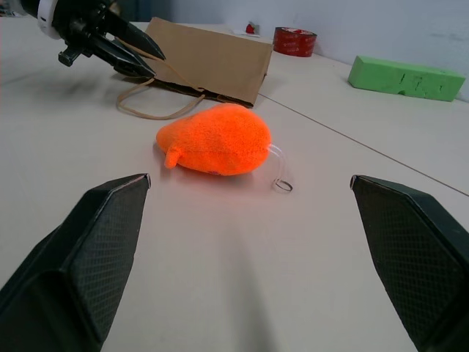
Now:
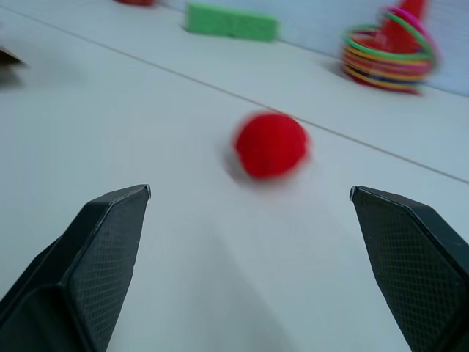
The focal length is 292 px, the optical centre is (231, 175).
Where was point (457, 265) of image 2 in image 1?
on the gripper
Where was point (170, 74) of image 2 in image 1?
[347, 140]
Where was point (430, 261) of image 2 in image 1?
on the gripper
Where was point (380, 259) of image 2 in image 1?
on the gripper
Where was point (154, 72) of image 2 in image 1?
[331, 136]
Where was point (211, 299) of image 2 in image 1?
out of view
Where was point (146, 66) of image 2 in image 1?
[320, 128]
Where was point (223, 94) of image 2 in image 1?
[416, 173]
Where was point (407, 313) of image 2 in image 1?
on the gripper
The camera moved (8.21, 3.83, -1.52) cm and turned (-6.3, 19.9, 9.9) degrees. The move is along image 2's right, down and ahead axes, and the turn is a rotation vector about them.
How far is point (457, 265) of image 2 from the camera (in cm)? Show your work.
Match in image 1: it moves with the camera, so can't triangulate
Estimated depth ≈ 5.7 cm
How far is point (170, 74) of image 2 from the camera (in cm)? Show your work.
Match in image 1: (347, 140)
Lens distortion: small
Corrected for the turn = (347, 140) rotated by (6.3, -19.9, -9.9) degrees = (232, 100)
Parallax in x = 232 − 170 = 62 px
Pixels from centre = 232 − 231 = 1 px
Depth = (focal length × move right − pixels from centre × move ahead) / parallax = (292 × 8.21 − 1 × (-1.52)) / 62 = (2397.32 − (-1.52)) / 62 = 2398.84 / 62 = 38.7 cm
